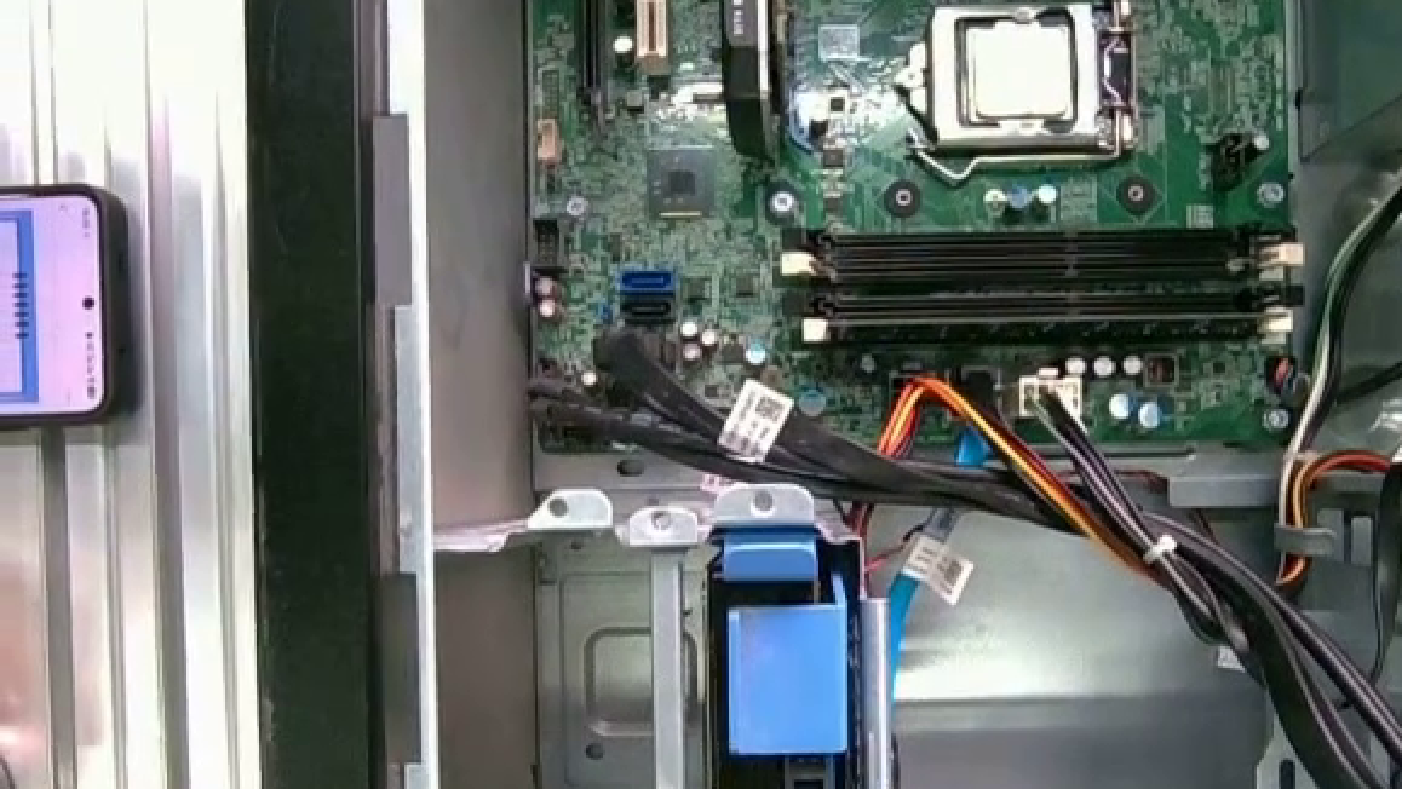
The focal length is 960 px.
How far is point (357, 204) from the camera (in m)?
0.15
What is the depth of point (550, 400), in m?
0.28
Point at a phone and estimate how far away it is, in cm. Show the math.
Position in the image: (52, 306)
Opposite edges: (66, 185), (66, 422)
Span in the image = 422 - 185 = 237 px
Physical span ≈ 7.9 cm
Depth = focal length × physical span / span in the image = 960 × 7.9 / 237 = 32.0 cm
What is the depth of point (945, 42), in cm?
30.3
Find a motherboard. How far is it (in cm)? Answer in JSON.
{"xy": [969, 163], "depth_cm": 30.6}
